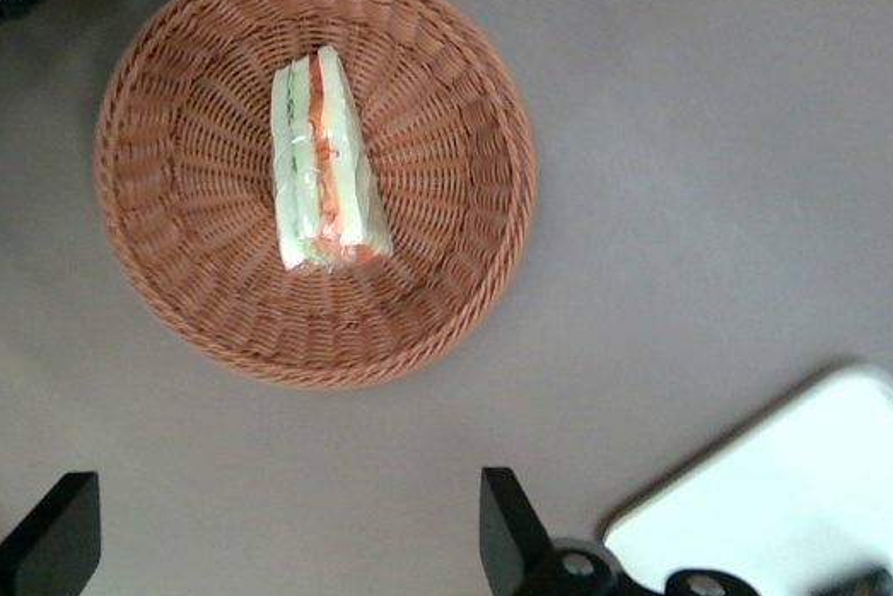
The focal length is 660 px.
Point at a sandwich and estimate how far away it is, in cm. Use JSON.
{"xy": [323, 164], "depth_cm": 39.1}
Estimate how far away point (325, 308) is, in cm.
49.9
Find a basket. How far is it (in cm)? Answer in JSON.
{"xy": [175, 292], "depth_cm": 47.3}
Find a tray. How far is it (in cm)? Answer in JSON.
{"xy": [762, 489], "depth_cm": 53.2}
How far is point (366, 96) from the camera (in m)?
0.464
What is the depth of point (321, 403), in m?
0.538
